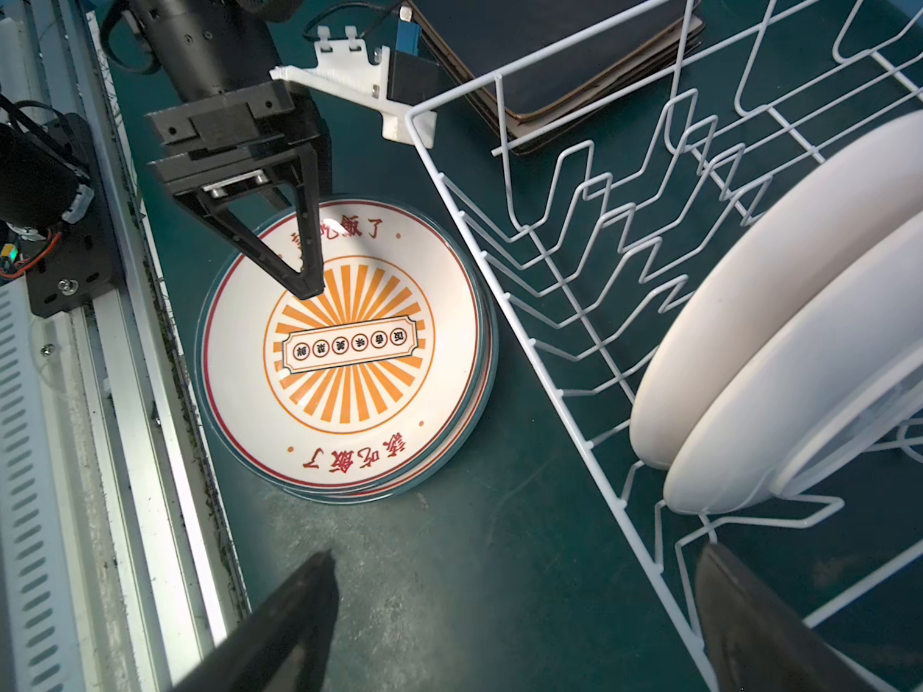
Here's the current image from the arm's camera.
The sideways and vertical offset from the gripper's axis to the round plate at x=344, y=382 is 5 in to the left and 3 in down.
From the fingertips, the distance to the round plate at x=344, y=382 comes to 9 in.
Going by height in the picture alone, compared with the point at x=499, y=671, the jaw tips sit higher.
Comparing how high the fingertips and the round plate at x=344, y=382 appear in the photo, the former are lower.
